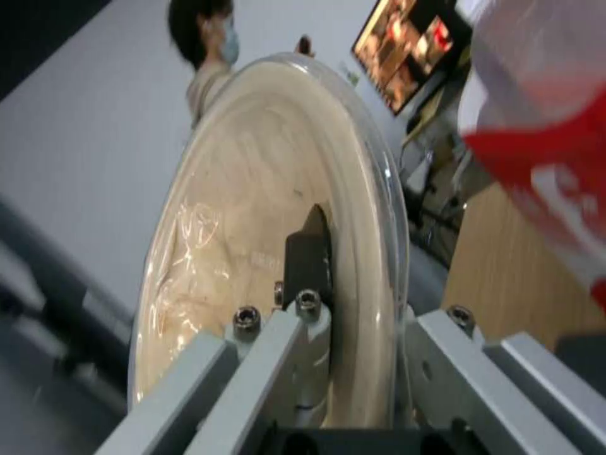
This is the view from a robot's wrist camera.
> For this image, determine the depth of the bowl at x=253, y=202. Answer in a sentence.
The camera is separated from the bowl at x=253, y=202 by 19.3 cm.
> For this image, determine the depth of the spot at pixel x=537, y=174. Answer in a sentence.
The camera is separated from the spot at pixel x=537, y=174 by 29.2 cm.
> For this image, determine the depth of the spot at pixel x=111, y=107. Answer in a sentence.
The camera is separated from the spot at pixel x=111, y=107 by 256.4 cm.
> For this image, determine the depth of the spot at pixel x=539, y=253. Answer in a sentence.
The camera is separated from the spot at pixel x=539, y=253 by 53.7 cm.
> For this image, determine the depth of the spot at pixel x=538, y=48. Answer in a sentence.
The camera is separated from the spot at pixel x=538, y=48 by 42.8 cm.
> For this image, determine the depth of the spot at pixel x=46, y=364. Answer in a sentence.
The camera is separated from the spot at pixel x=46, y=364 by 55.4 cm.
